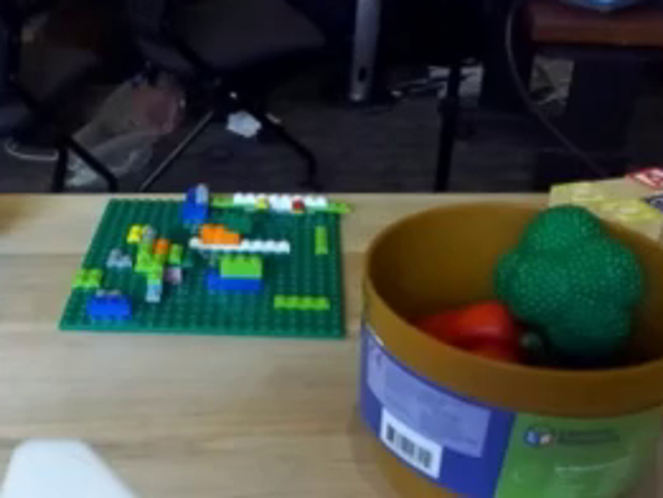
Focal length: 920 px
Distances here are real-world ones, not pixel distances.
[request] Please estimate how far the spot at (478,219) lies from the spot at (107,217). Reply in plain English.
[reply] Close to 283 mm.
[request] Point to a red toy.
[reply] (473,326)
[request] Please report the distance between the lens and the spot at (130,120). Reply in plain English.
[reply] Looks like 2465 mm.
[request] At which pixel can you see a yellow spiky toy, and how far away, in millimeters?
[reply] I can't spot any yellow spiky toy.
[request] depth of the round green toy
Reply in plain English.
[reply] 398 mm or so.
